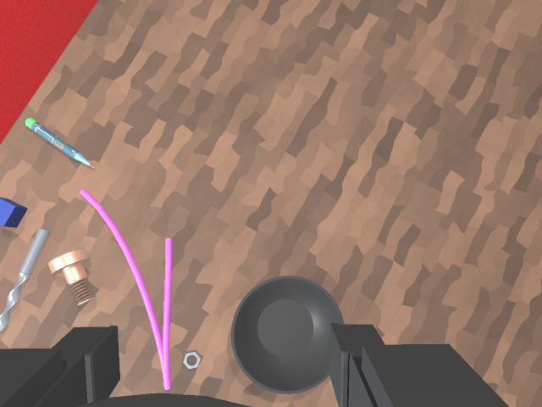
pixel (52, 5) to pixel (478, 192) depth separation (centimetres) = 42.5
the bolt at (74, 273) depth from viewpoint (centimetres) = 40.4
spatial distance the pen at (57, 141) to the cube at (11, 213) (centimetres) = 8.9
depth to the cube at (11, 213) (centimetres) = 41.1
